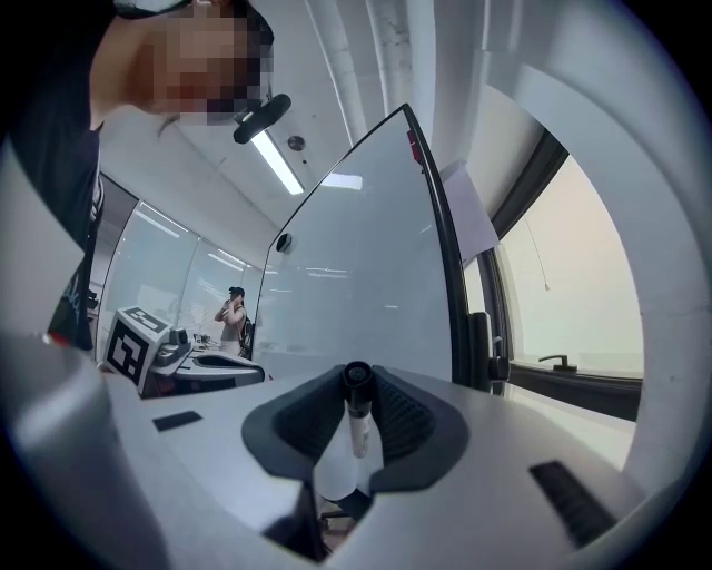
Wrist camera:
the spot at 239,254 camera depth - 284.2 cm.
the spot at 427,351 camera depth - 18.8 cm.
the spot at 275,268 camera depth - 87.0 cm.
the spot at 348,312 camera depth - 31.8 cm.
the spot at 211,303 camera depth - 230.4 cm.
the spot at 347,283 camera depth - 34.1 cm.
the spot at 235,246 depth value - 272.3 cm.
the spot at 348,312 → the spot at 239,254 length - 348.0 cm.
